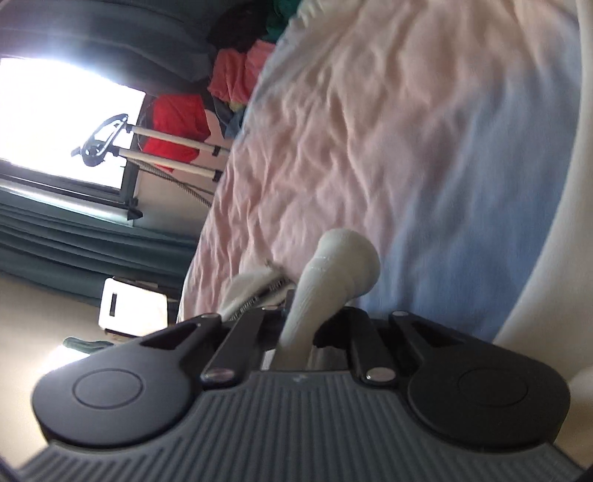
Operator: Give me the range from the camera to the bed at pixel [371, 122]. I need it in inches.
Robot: 8.8
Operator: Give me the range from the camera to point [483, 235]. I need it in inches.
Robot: 5.1
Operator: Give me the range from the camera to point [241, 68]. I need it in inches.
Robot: 39.2
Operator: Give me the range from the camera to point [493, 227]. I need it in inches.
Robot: 4.9
